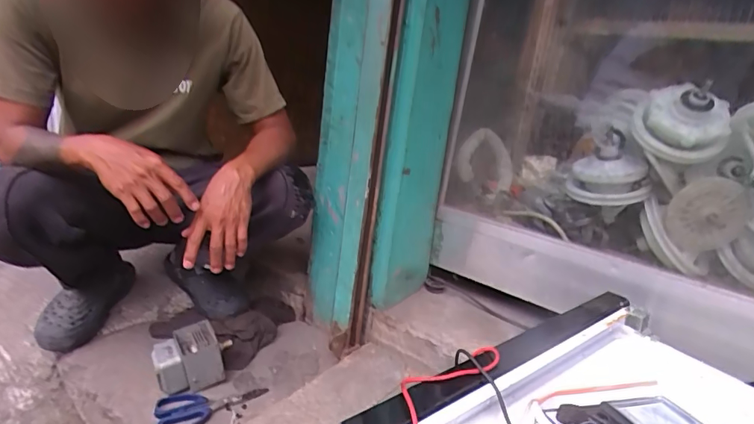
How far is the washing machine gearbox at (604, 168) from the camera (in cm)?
83.7
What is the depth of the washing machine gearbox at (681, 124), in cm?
72.5
